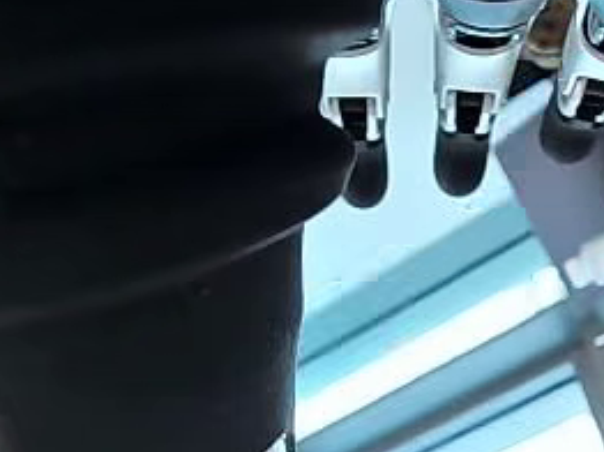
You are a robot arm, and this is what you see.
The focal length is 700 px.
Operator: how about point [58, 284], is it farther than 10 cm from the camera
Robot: no
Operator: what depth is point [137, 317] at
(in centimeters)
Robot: 5.6
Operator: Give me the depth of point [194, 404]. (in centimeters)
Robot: 5.9
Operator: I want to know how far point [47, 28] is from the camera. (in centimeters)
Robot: 4.7
